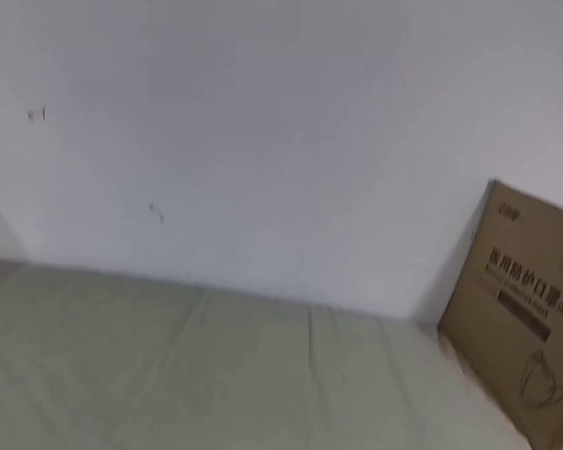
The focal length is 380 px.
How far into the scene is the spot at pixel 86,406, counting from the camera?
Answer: 17.4 inches
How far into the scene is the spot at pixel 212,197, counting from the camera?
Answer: 37.0 inches
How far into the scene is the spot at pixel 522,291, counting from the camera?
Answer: 34.4 inches
